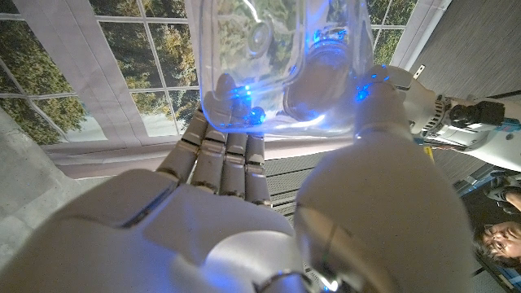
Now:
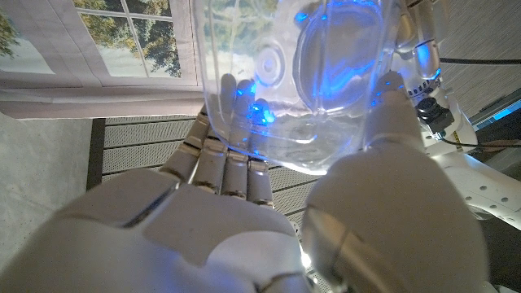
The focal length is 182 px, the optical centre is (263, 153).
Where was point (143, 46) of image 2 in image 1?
[176, 110]
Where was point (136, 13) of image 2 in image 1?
[171, 87]
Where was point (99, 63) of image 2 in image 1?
[141, 127]
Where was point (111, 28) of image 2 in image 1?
[152, 100]
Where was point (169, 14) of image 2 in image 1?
[197, 84]
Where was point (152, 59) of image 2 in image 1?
[182, 119]
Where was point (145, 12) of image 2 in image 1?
[178, 85]
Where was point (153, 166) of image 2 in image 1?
hidden
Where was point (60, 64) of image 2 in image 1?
[112, 132]
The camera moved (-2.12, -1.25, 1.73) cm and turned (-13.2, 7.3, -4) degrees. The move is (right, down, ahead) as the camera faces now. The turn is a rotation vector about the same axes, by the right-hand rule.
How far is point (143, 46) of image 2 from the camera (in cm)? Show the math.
Same point in image 1: (176, 110)
Lens distortion: small, but non-square pixels can throw off triangulation
Depth by eye ~ 59.9 cm
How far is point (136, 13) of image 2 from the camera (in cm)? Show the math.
Same point in image 1: (171, 87)
Lens distortion: small, but non-square pixels can throw off triangulation
Depth by eye ~ 52.5 cm
